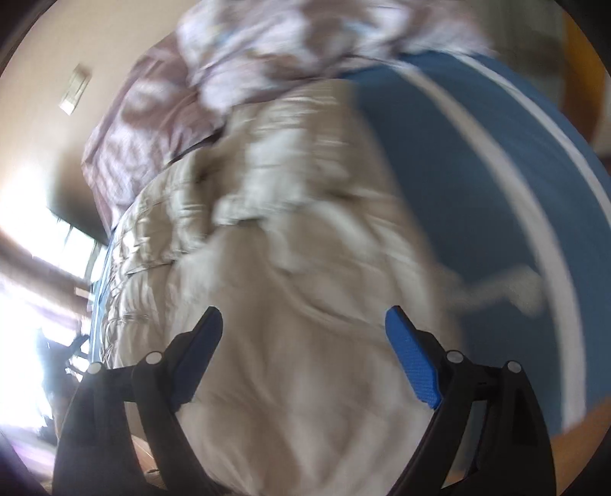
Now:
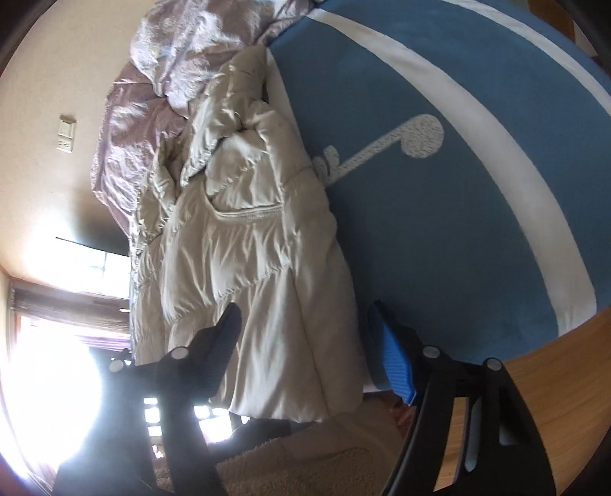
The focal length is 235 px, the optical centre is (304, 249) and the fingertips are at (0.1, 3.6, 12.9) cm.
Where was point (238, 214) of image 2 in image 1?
[341, 321]
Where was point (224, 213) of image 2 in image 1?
[314, 309]
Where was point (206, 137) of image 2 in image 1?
[281, 183]
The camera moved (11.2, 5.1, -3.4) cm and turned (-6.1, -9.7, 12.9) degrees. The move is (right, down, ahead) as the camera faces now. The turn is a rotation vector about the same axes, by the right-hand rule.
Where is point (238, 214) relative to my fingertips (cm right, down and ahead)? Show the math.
Match in image 1: (341, 321)
Lens distortion: small
Corrected for the turn = (341, 321) rotated by (6.1, 9.7, -12.9) degrees = (395, 283)
Shift in x = 395 - 238 = 157 px
Pixels from centre = 395 - 304 = 91 px
Depth = (focal length * move right - pixels from centre * move ahead) / shift = (235 * 11.2 - 91 * (-3.4)) / 157 = (2632 - (-309.4)) / 157 = 2941.4 / 157 = 18.7 cm
Right of the camera: about -5.5 cm
Down from the camera: about -2.9 cm
From the fingertips = (right, down, depth) - fingertips = (-5.5, -2.9, 18.7) - (0.1, 3.6, 12.9) = (-5.6, -6.5, 5.8) cm
Would the fingertips close on that exact spot? no
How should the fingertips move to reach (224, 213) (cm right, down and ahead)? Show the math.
Match in image 1: (314, 309)
Lens distortion: small
Corrected for the turn = (314, 309) rotated by (6.1, 9.7, -12.9) degrees = (364, 276)
Shift in x = 364 - 224 = 140 px
Pixels from centre = 364 - 304 = 60 px
Depth = (focal length * move right - pixels from centre * move ahead) / shift = (235 * 11.2 - 60 * (-3.4)) / 140 = (2632 - (-204)) / 140 = 2836 / 140 = 20.3 cm
Right of the camera: about -7.3 cm
Down from the camera: about -3.2 cm
From the fingertips = (right, down, depth) - fingertips = (-7.3, -3.2, 20.3) - (0.1, 3.6, 12.9) = (-7.4, -6.8, 7.4) cm
Would the fingertips close on that exact spot? no
